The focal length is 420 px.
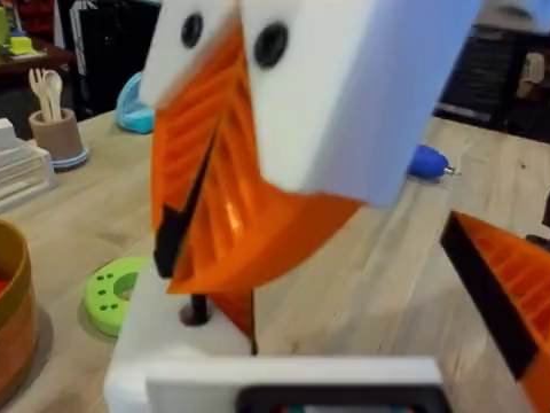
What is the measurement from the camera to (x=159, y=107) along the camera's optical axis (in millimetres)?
157

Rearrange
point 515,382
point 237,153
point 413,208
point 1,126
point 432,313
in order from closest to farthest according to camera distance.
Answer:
point 237,153
point 515,382
point 432,313
point 1,126
point 413,208

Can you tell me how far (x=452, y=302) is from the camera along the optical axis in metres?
0.433

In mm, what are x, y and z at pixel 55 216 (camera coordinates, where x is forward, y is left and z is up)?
(479, 260, -12)

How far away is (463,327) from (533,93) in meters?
1.644

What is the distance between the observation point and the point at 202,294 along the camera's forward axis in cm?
13.1

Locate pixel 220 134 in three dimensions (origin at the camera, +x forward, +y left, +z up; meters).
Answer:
(0.127, 0.017, 0.022)

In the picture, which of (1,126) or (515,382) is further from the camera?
(1,126)

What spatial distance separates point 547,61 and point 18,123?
2.797 metres

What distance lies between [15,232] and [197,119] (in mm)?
231

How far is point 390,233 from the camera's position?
0.525 metres

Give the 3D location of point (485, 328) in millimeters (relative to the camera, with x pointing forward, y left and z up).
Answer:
(407, -198, -115)

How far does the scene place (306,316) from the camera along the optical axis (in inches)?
15.54

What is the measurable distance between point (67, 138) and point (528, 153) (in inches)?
30.71

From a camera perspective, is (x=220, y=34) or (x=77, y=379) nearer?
(x=220, y=34)

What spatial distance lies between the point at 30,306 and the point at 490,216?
557mm

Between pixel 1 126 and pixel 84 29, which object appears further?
pixel 84 29

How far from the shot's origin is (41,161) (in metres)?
0.505

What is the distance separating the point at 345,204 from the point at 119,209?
45.2 cm

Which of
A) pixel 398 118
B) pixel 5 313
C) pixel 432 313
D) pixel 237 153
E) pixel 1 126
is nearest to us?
pixel 398 118

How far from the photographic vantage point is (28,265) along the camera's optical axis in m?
0.279

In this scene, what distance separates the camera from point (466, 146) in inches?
31.04

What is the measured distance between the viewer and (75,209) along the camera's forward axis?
1.629ft
